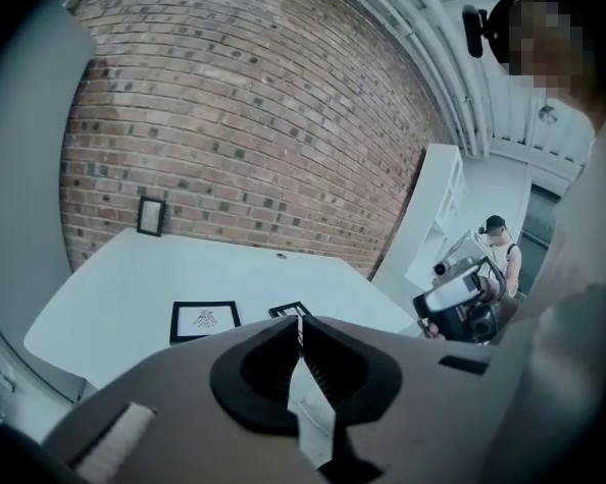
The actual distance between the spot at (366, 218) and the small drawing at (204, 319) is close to 43.3 inches.
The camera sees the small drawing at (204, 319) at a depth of 11.4 inches.
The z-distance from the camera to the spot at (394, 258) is 48.2 inches.
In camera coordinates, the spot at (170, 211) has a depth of 20.5 inches.
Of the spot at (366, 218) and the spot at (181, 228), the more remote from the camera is the spot at (366, 218).
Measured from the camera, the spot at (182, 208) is 21.2 inches away.
